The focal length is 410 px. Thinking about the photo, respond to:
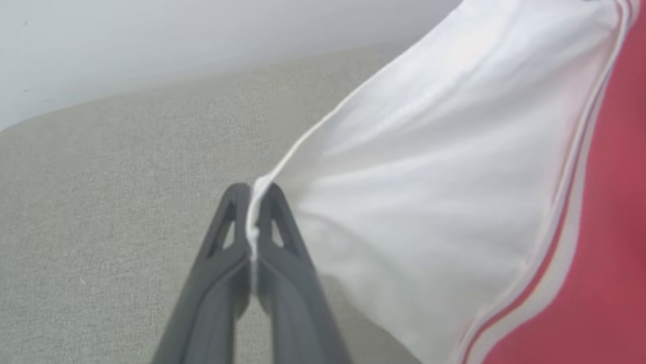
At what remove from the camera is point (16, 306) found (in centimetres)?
28.1

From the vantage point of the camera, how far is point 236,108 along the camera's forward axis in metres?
0.421

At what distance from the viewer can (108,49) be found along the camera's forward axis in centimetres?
58.6

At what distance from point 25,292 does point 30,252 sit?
0.038 m

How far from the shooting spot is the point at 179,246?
1.005 feet

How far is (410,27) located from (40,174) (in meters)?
0.588

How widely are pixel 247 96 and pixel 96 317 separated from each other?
10.40 inches

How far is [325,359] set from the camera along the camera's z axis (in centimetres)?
6.2

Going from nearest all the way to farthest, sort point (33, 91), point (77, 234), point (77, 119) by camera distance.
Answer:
point (77, 234) → point (77, 119) → point (33, 91)

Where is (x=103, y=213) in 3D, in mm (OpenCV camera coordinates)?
(-192, 28, 332)

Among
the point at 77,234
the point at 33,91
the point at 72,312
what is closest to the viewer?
the point at 72,312

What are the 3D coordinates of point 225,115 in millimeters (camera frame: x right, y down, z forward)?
(-102, -70, 413)

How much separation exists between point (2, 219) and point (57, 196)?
0.056m

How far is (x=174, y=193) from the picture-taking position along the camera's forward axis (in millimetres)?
341

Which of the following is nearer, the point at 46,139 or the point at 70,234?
the point at 70,234

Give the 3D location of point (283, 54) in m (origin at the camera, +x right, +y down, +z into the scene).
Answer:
(-0.065, -0.213, 0.661)

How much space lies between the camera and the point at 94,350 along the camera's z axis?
0.259 meters

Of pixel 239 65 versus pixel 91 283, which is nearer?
pixel 91 283

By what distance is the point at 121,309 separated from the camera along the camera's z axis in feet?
0.907

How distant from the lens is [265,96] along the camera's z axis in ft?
1.416

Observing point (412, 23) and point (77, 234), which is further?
point (412, 23)

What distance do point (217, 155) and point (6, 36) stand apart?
17.78 inches

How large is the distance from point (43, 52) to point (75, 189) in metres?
0.354
